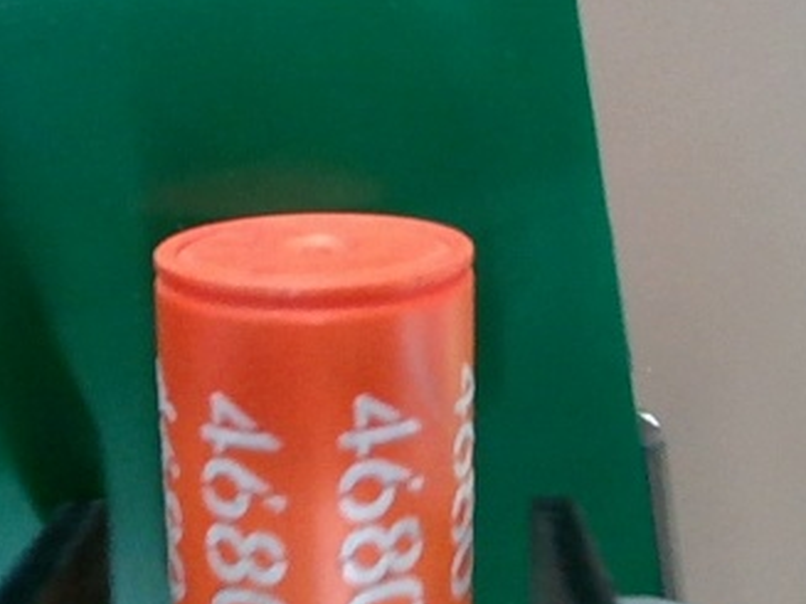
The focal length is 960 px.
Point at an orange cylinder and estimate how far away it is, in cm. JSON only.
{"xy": [311, 329], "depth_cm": 11.5}
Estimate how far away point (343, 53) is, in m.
0.155
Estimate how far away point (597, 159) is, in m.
0.174
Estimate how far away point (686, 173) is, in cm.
26.8
